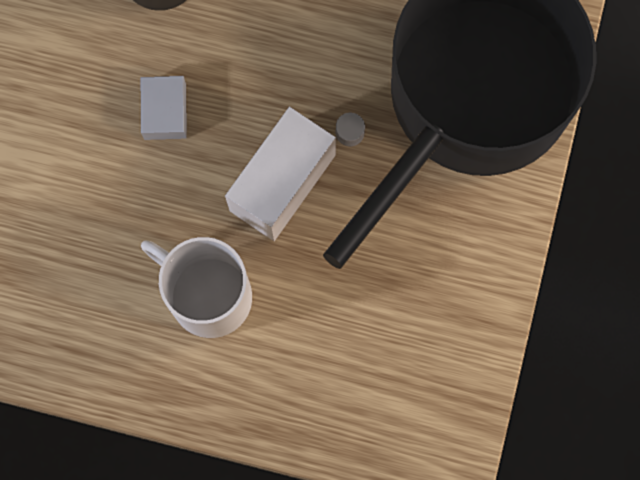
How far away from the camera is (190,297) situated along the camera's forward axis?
4.925 ft

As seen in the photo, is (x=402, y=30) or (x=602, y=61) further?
(x=602, y=61)

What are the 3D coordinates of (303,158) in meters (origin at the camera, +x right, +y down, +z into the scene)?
(-0.016, -0.081, 1.458)

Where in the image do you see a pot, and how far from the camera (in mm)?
[478, 91], 1542 mm

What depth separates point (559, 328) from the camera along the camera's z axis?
7.227 ft

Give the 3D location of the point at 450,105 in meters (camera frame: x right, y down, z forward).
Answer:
(0.137, -0.142, 1.539)

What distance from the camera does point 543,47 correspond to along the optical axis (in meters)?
1.55

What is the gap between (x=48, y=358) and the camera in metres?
1.49

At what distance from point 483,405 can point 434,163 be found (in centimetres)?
25.7

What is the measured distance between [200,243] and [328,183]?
0.17 meters

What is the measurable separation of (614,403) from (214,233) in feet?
2.94

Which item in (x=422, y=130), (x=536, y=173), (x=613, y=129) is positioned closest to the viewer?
(x=422, y=130)

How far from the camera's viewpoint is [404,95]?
1.43 meters

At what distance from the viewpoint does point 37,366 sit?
58.76 inches

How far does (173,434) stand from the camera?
1.48 metres

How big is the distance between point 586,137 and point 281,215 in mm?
932

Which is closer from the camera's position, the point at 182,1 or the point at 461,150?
the point at 461,150

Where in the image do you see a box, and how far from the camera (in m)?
[163, 107], 1.515 m

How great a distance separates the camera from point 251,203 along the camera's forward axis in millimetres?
1449
